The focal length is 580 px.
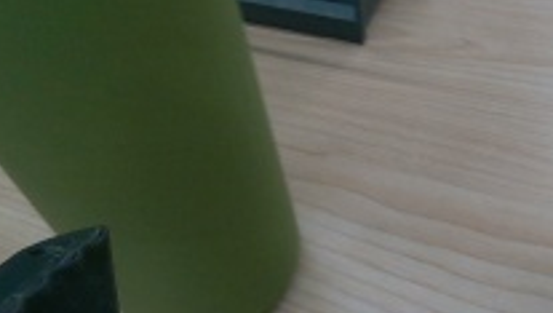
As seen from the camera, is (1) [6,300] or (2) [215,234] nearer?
(1) [6,300]

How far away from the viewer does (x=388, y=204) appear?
0.227 meters

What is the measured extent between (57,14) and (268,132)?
7.2cm

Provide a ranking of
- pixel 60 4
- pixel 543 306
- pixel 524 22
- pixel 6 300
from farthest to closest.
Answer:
pixel 524 22
pixel 543 306
pixel 60 4
pixel 6 300

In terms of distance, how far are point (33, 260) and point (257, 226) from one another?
0.100 meters

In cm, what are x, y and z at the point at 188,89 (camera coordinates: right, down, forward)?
(-1.9, -1.5, 13.5)

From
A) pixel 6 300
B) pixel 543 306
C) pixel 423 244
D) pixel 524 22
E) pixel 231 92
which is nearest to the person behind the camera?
pixel 6 300

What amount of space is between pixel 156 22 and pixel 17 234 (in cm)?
16.9

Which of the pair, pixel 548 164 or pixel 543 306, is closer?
pixel 543 306

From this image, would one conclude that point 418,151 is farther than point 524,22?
No

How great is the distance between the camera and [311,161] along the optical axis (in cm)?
25.2

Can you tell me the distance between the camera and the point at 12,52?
0.118 m

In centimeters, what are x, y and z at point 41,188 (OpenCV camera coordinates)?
(-5.6, 0.8, 14.8)

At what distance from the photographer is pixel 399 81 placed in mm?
280

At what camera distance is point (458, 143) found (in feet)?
0.797

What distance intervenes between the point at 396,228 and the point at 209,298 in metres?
0.079

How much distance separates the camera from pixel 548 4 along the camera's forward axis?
0.301 metres

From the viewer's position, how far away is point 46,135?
0.434 feet

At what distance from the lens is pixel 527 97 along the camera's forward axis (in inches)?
10.03

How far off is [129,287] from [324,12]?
18.7 centimetres

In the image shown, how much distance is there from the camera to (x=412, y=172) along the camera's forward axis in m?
0.237

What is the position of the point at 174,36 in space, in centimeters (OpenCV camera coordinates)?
(-2.0, -2.5, 12.7)

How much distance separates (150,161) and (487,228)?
0.428 ft
